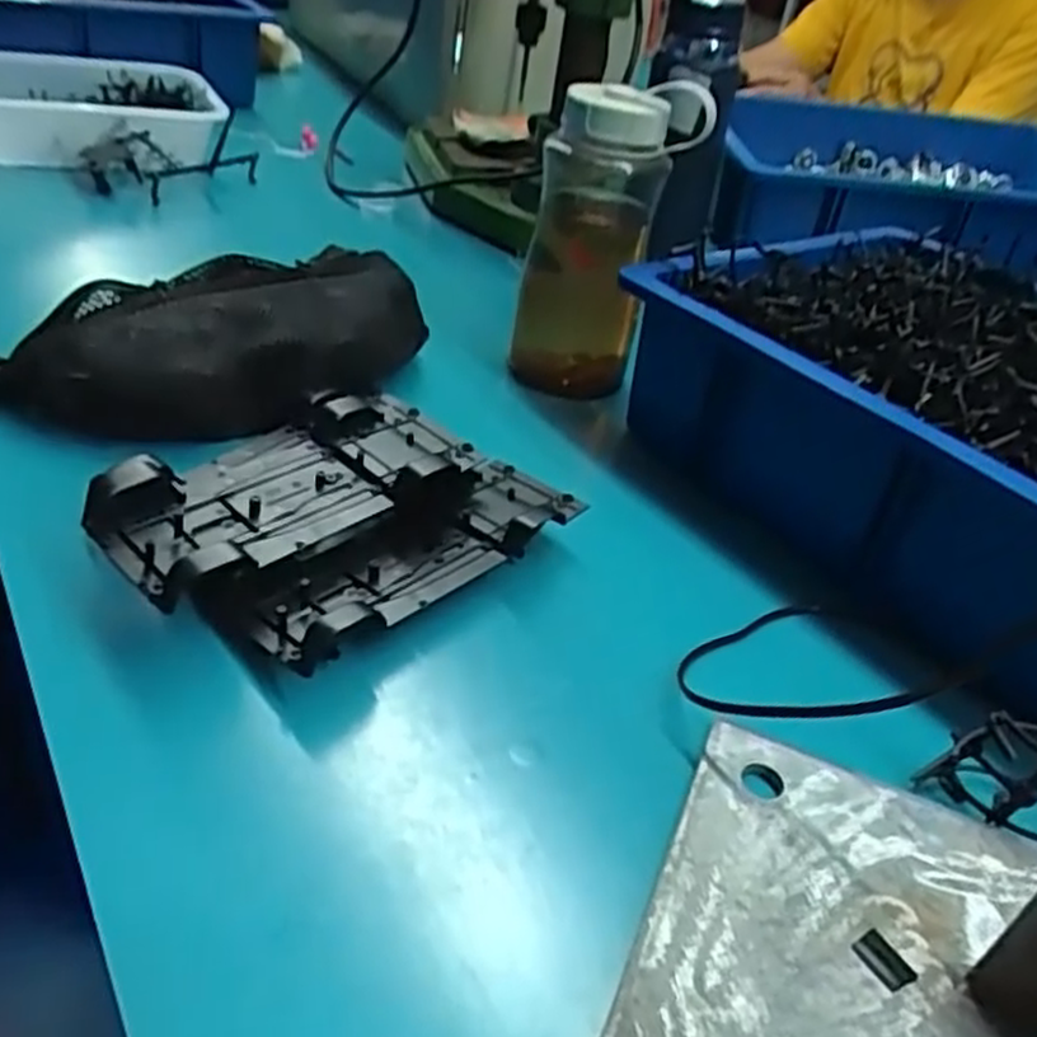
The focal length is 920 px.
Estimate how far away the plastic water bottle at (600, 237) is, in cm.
65.0
